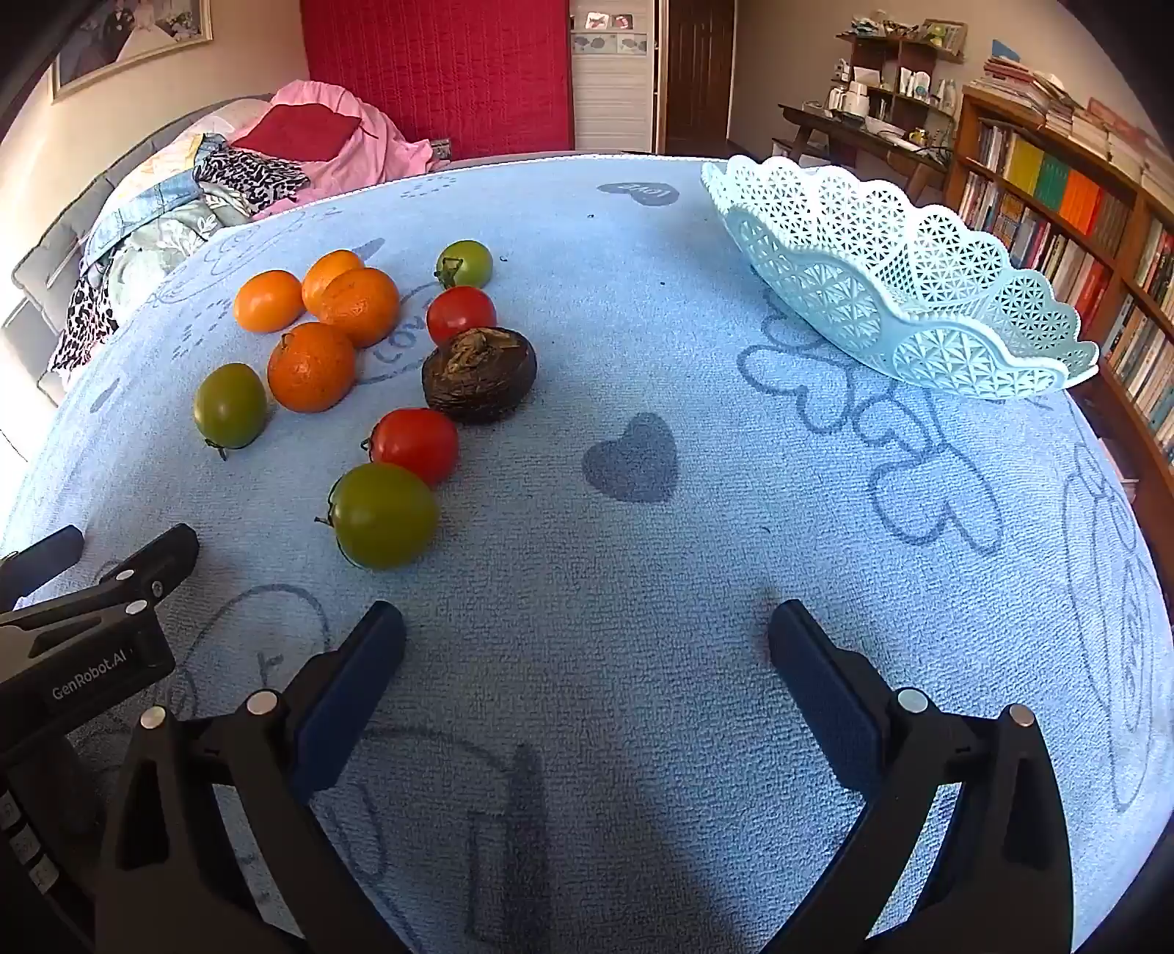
**Question:** From the camera, how far is the green tomato at 385,511, in inches? Format: JSON
**Answer:** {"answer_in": 4.2}

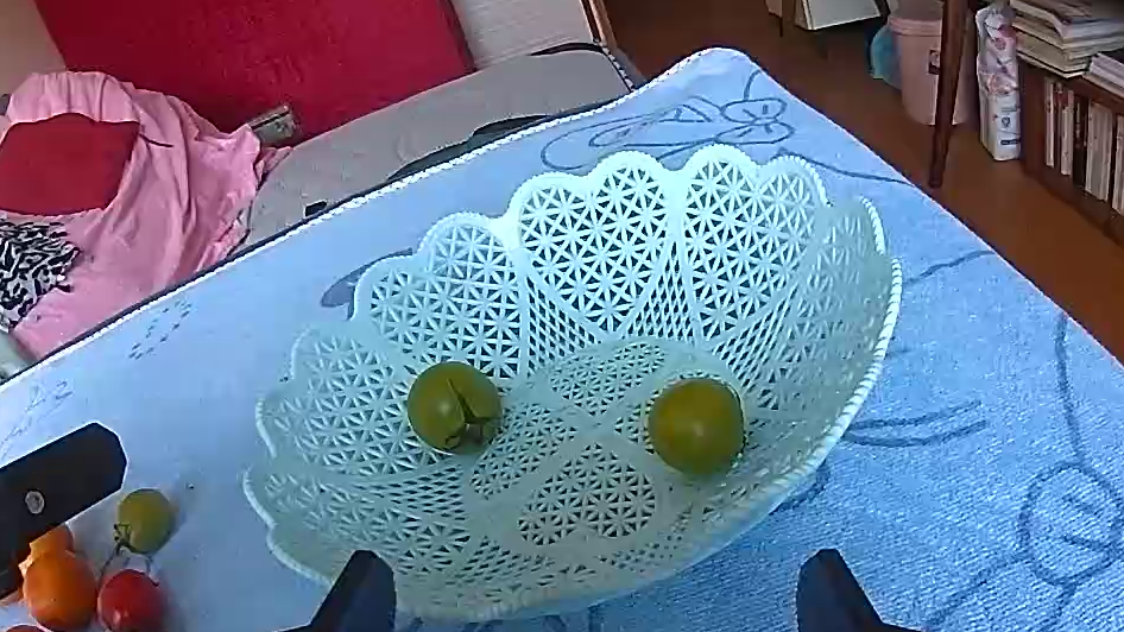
**Question:** From the camera, how far is the lattice basket, in inches? Format: JSON
**Answer:** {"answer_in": 12.0}

